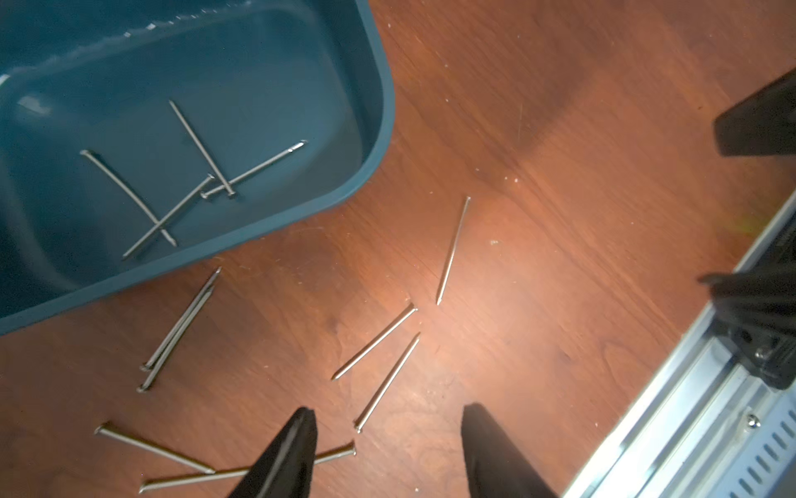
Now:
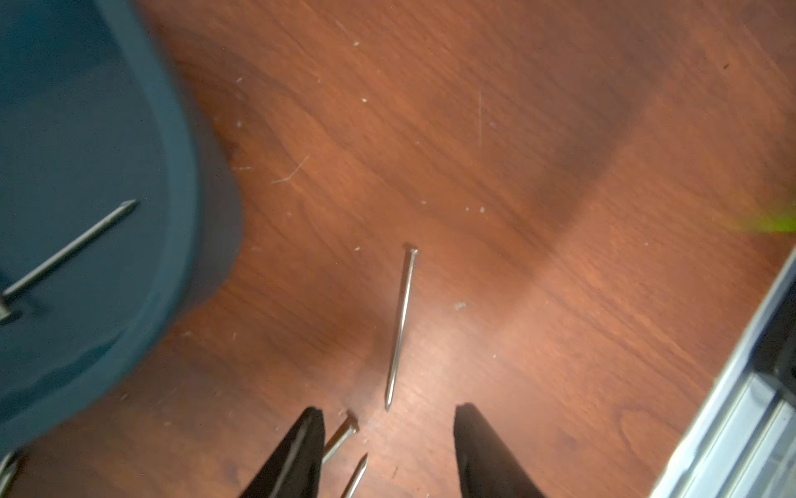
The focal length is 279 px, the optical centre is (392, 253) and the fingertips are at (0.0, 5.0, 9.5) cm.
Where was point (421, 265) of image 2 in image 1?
[471, 210]
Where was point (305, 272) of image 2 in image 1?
[397, 202]
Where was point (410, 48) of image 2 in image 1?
[479, 72]
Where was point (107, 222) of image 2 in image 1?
[289, 151]
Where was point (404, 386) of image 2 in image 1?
[450, 291]
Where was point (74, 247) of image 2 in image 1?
[268, 162]
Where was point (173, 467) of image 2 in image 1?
[298, 312]
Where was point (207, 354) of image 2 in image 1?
[330, 243]
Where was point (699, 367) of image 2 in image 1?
[669, 322]
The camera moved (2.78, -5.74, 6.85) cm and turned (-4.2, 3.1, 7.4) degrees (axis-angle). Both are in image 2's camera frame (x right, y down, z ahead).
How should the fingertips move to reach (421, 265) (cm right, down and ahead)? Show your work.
Match in image 1: (471, 210)
Lens distortion: small
Without the rotation = (471, 210) rotated by (4.2, -3.1, -7.4) degrees = (449, 181)
Disparity in y = 181 - 265 = -84 px
Pixels from centre = 181 - 253 = -72 px
Depth = (focal length * move down - pixels from centre * move ahead) / disparity = (279 * (-5.74) - (-72) * 6.85) / (-84) = (-1601.46 - (-493.2)) / (-84) = -1108.26 / (-84) = 13.2 cm
Right of the camera = (x - centre x) * depth / focal length = (421 - 392) * 13.2 / 279 = 1.4 cm
Down from the camera = (y - centre y) * depth / focal length = (265 - 253) * 13.2 / 279 = 0.6 cm
Offset = (right, down, depth) - fingertips = (1.4, 0.6, 13.2) - (0.0, 5.0, 9.5) = (1.4, -4.4, 3.7) cm
Between the fingers? no
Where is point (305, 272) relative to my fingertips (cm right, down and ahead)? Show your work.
Match in image 1: (397, 202)
Lens distortion: small
Without the rotation = (397, 202) rotated by (4.2, -3.1, -7.4) degrees = (374, 181)
Disparity in y = 181 - 272 = -91 px
Pixels from centre = 181 - 253 = -72 px
Depth = (focal length * move down - pixels from centre * move ahead) / disparity = (279 * (-5.74) - (-72) * 6.85) / (-91) = (-1601.46 - (-493.2)) / (-91) = -1108.26 / (-91) = 12.2 cm
Right of the camera = (x - centre x) * depth / focal length = (305 - 392) * 12.2 / 279 = -3.8 cm
Down from the camera = (y - centre y) * depth / focal length = (272 - 253) * 12.2 / 279 = 0.8 cm
Offset = (right, down, depth) - fingertips = (-3.8, 0.8, 12.2) - (0.0, 5.0, 9.5) = (-3.8, -4.2, 2.7) cm
Between the fingers? no
